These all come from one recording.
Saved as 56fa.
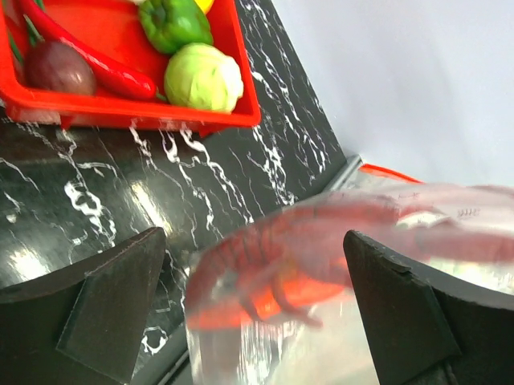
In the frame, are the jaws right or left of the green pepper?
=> right
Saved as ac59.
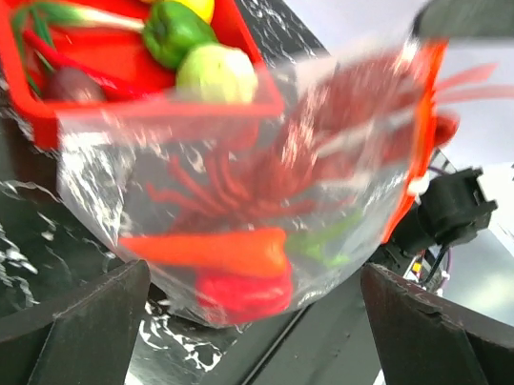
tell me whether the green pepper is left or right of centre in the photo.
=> left
